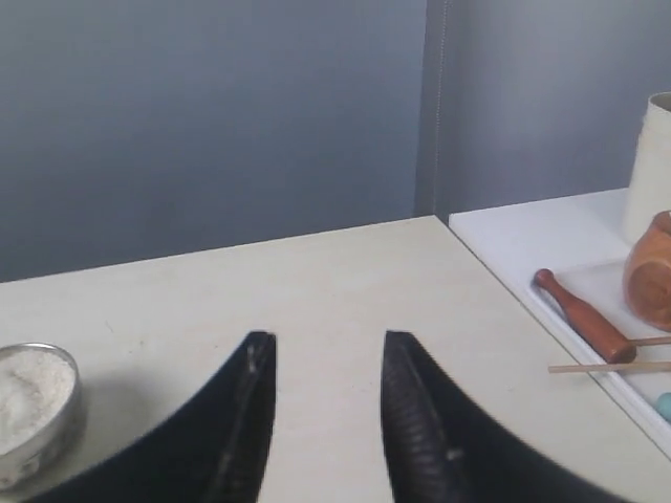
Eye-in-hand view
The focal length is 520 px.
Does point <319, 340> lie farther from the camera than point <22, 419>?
Yes.

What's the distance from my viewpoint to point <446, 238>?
784 mm or so.

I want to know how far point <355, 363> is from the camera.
The camera is 561 mm from point <355, 363>.

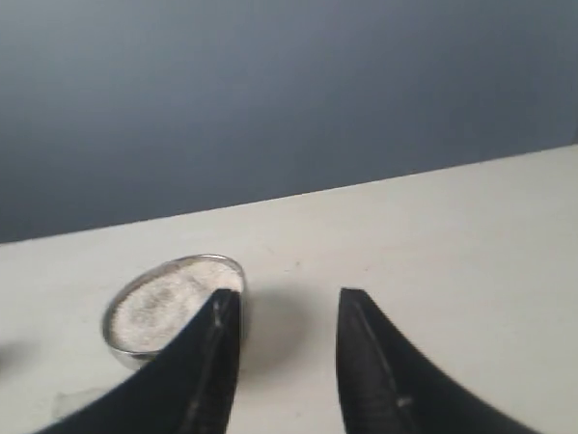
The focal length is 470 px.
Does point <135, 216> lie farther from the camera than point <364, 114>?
Yes.

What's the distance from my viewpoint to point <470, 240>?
554 mm or so.

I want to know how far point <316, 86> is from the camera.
The camera is 934 mm from point <316, 86>.

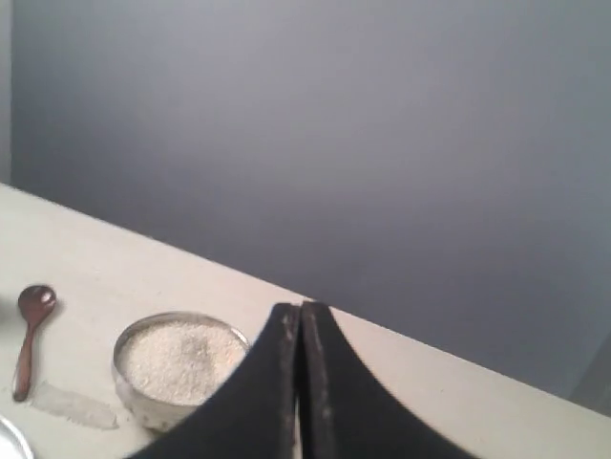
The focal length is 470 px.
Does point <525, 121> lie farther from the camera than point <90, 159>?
No.

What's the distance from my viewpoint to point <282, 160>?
1007 mm or so.

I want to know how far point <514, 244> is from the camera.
The camera is 937 mm from point <514, 244>.

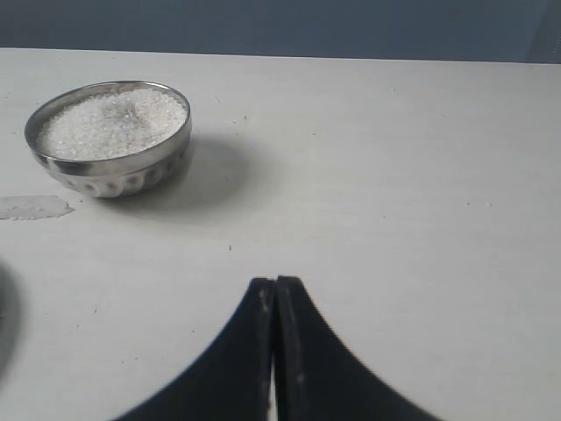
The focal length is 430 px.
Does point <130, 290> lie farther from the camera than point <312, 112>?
No.

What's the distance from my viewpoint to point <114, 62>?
630 mm or so.

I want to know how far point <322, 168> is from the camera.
The camera is 440 mm from point <322, 168>.

